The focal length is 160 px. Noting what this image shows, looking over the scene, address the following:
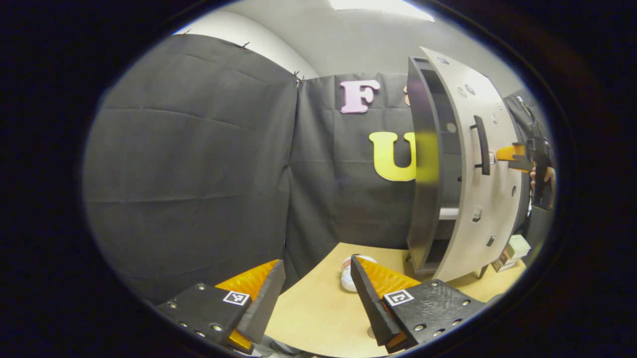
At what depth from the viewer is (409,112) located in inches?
30.42

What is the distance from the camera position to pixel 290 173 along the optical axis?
39.08 inches

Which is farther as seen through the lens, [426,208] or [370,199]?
[370,199]

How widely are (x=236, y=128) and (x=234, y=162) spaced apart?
0.191 meters

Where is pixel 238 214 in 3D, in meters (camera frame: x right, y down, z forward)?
(-0.372, 0.178, 0.669)

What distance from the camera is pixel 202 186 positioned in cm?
51.9

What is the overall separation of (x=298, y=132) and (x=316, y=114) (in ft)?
0.596

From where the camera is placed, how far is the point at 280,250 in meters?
0.890

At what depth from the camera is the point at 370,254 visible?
2.274ft

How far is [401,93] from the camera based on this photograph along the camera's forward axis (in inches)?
31.03

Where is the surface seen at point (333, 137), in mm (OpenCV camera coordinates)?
(97, -301, 926)

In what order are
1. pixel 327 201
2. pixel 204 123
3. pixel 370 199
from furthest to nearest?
pixel 327 201 > pixel 370 199 > pixel 204 123

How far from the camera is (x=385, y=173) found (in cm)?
77.4

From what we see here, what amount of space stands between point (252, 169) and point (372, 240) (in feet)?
2.545

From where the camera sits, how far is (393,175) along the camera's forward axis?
753 millimetres

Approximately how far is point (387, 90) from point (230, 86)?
0.953 m

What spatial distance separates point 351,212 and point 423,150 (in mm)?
537

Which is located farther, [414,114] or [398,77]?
[398,77]

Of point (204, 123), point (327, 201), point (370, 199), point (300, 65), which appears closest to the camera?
point (204, 123)

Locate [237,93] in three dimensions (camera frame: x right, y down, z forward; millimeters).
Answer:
(-412, -510, 622)

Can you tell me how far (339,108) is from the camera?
933 mm

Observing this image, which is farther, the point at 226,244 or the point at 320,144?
the point at 320,144

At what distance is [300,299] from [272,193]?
2.083ft
